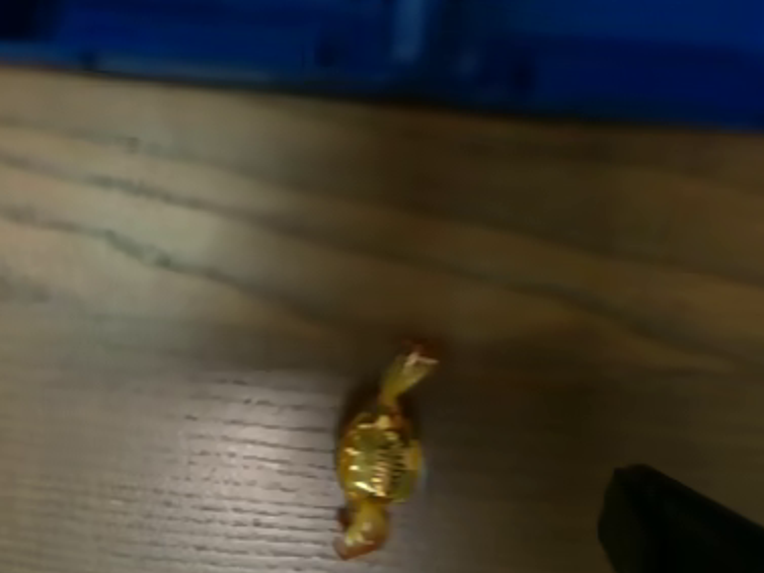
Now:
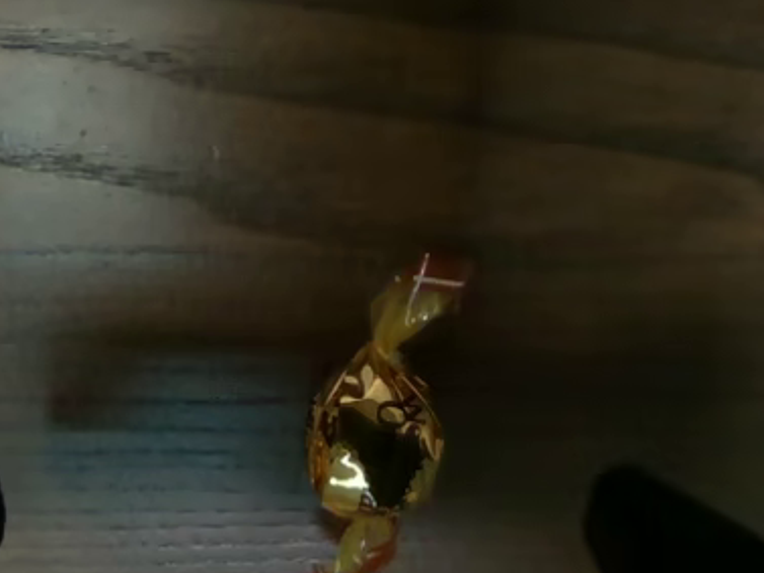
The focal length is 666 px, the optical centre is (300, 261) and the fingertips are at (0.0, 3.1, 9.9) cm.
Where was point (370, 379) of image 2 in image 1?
[380, 416]
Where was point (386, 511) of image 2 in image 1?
[382, 498]
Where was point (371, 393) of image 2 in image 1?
[379, 423]
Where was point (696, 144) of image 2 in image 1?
[578, 297]
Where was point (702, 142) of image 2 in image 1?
[581, 296]
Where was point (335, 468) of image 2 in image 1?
[352, 470]
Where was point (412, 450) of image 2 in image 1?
[398, 460]
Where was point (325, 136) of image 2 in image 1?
[359, 271]
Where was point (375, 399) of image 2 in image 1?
[381, 427]
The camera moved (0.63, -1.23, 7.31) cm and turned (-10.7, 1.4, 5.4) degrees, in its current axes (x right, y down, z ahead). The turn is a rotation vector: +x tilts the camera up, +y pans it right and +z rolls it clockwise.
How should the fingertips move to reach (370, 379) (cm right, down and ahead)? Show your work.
Match in image 1: (380, 416)
Lens distortion: small
Without the rotation = (380, 416) rotated by (10.7, -1.4, -5.4) degrees = (370, 282)
Shift in y = 282 - 379 = -97 px
Pixels from centre = 282 - 261 = 21 px
Depth = (focal length · move down - pixels from centre · move ahead) / shift = (666 · (-1.23) - 21 · 7.31) / (-97) = (-819.18 - 153.51) / (-97) = -972.69 / (-97) = 10.0 cm
Right of the camera = (x - centre x) · depth / focal length = (370 - 300) · 10.0 / 666 = 1.1 cm
Down from the camera = (y - centre y) · depth / focal length = (379 - 261) · 10.0 / 666 = 1.8 cm
From the fingertips = (right, down, depth) - fingertips = (1.1, 1.8, 10.0) - (0.0, 3.1, 9.9) = (1.1, -1.3, 0.1) cm
Between the fingers? maybe
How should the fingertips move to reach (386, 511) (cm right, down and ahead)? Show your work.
Match in image 1: (382, 498)
Lens distortion: small
Without the rotation = (382, 498) rotated by (10.7, -1.4, -5.4) degrees = (377, 357)
Shift in y = 357 - 511 = -154 px
Pixels from centre = 357 - 261 = 96 px
Depth = (focal length · move down - pixels from centre · move ahead) / shift = (666 · (-1.23) - 96 · 7.31) / (-154) = (-819.18 - 701.76) / (-154) = -1520.94 / (-154) = 9.9 cm
Right of the camera = (x - centre x) · depth / focal length = (386 - 300) · 9.9 / 666 = 1.3 cm
Down from the camera = (y - centre y) · depth / focal length = (511 - 261) · 9.9 / 666 = 3.7 cm
From the fingertips = (right, down, depth) - fingertips = (1.3, 3.7, 9.9) - (0.0, 3.1, 9.9) = (1.3, 0.6, 0.0) cm
Between the fingers? yes
